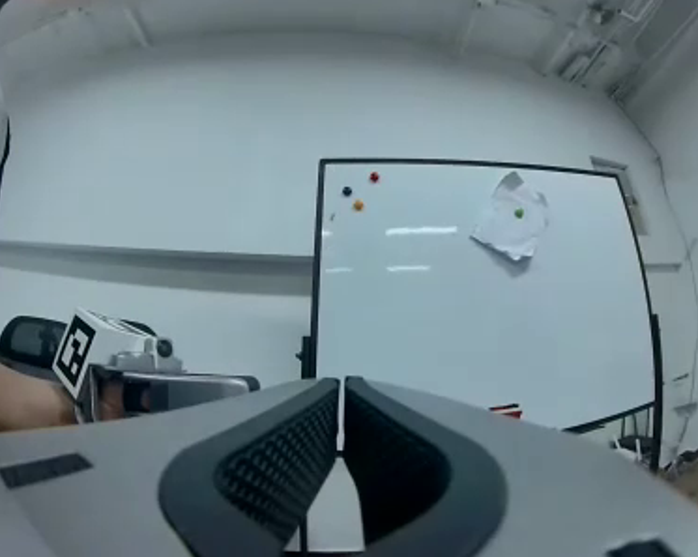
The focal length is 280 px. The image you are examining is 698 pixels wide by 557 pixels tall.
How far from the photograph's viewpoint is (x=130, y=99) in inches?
50.73

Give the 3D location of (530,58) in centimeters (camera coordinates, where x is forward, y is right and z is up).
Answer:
(151.7, 137.0, 159.9)

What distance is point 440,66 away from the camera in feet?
4.819

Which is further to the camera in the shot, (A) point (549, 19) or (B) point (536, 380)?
(A) point (549, 19)

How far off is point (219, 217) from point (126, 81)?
1339 millimetres

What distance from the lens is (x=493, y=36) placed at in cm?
140.2

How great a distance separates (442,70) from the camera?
1.465 metres

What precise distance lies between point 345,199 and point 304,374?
1.703ft

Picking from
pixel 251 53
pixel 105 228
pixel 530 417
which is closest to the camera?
pixel 530 417

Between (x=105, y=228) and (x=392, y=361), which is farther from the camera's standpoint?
(x=105, y=228)

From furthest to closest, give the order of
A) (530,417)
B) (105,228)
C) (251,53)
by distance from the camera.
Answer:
(251,53), (105,228), (530,417)

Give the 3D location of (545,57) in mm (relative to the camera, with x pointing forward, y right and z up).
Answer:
(1433, 1444, 1567)

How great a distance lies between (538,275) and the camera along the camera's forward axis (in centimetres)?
77.0

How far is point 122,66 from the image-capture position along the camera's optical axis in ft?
4.364

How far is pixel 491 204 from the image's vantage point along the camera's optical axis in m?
0.807

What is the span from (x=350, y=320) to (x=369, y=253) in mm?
196

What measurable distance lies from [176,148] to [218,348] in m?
1.045

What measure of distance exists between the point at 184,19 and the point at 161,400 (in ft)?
7.585

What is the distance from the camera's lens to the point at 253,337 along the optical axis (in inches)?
48.93

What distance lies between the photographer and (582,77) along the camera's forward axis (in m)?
1.504

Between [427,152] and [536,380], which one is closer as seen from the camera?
[536,380]

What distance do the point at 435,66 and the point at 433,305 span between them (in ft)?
5.288

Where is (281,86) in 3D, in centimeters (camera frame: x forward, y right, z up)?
(136.1, -38.6, 107.8)
